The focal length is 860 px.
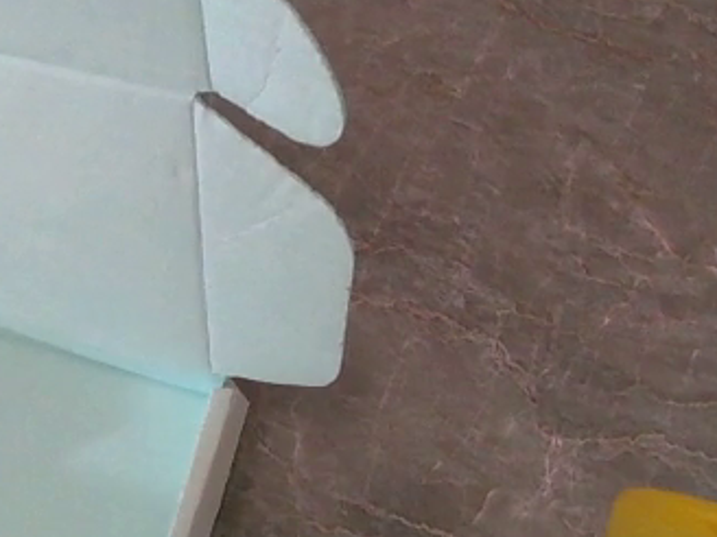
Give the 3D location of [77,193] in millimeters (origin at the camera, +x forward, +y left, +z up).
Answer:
(196, 67, 18)

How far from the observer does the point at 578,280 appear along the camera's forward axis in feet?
0.944

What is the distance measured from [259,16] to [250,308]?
86 millimetres

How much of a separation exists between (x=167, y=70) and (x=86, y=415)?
156 millimetres

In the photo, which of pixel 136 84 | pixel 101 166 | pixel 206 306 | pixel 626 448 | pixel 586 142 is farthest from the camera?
pixel 586 142

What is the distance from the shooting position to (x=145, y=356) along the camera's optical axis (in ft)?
0.813

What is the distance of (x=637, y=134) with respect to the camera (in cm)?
30.0

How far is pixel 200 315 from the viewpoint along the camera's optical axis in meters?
0.220

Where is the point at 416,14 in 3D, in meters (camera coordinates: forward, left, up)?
(0.315, -0.021, 0.094)

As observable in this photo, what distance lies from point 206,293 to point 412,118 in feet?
0.405

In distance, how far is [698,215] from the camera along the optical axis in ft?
0.959

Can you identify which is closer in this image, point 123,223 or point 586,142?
point 123,223

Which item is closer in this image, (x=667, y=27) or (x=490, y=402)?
(x=490, y=402)

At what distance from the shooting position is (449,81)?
1.009 ft

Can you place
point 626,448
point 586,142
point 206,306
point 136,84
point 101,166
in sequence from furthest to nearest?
point 586,142 → point 626,448 → point 206,306 → point 101,166 → point 136,84

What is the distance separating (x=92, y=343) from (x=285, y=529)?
8.3 centimetres

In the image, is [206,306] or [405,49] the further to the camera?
[405,49]

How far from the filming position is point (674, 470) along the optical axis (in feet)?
0.892

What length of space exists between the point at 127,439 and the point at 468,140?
154 mm

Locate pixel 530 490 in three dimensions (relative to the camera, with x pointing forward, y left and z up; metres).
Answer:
(0.271, -0.051, -0.067)

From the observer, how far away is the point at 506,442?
275mm

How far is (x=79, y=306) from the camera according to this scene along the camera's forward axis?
23.3cm

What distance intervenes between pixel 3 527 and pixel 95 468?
0.114 ft
